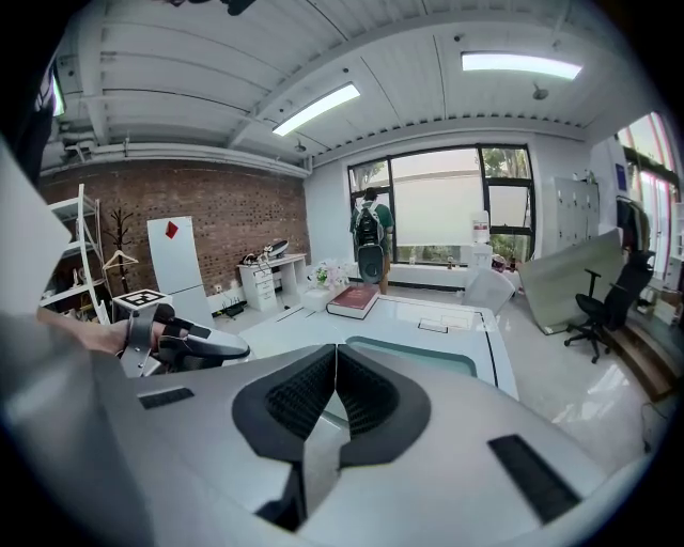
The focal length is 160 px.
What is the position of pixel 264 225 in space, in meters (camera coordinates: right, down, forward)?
(-1.504, -0.828, 2.967)

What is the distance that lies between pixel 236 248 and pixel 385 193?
3005mm

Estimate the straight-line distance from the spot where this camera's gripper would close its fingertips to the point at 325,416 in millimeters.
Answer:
265

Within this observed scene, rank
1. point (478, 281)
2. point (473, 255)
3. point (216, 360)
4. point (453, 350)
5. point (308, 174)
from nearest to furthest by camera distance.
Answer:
point (216, 360) → point (453, 350) → point (478, 281) → point (473, 255) → point (308, 174)

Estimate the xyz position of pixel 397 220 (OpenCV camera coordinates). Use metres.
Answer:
(1.118, -0.929, 3.006)

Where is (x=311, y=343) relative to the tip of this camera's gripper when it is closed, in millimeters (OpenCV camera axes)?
(-82, 182, 359)

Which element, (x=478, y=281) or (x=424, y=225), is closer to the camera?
(x=478, y=281)

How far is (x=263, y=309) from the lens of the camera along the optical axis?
94.45 inches

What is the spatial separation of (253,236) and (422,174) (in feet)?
11.069

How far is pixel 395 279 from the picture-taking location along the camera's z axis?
300.7 cm

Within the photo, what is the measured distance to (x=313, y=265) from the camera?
162.96 inches

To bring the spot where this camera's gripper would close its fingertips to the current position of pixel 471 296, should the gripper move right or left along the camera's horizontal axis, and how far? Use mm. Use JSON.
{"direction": "right", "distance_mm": 853}

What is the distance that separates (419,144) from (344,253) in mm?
2636

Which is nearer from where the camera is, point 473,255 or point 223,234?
point 473,255

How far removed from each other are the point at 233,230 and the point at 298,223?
155.7 centimetres

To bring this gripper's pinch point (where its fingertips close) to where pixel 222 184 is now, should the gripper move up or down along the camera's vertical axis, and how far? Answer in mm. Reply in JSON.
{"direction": "up", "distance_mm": 1473}

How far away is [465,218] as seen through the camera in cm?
232.8

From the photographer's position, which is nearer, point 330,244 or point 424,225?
point 424,225

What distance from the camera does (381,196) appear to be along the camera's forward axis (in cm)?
307.8

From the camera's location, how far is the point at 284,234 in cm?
339.7

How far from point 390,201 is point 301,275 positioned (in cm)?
233.0

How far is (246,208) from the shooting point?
2.616 m

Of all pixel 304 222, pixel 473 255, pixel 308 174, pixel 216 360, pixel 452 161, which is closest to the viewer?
pixel 216 360

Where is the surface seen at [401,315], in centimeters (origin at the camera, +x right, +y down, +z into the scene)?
(23.1, 18.3, 57.5)

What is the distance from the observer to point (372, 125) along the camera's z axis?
218.6 cm

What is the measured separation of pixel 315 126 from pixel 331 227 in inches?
80.22

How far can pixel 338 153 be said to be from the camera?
295.5 cm
